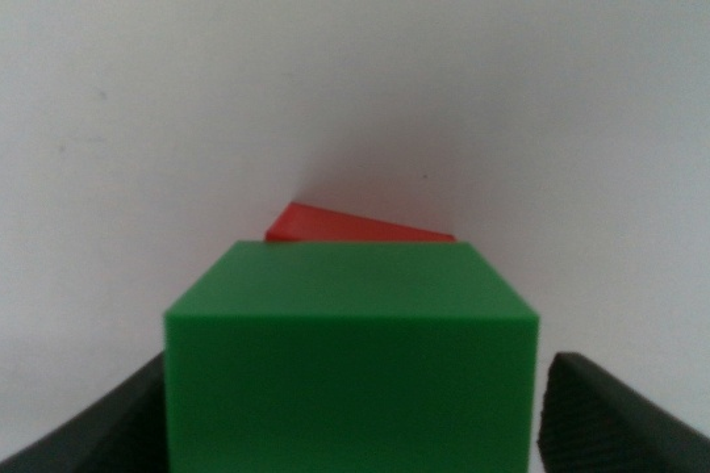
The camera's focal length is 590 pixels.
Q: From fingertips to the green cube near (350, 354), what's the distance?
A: roughly 3.4 cm
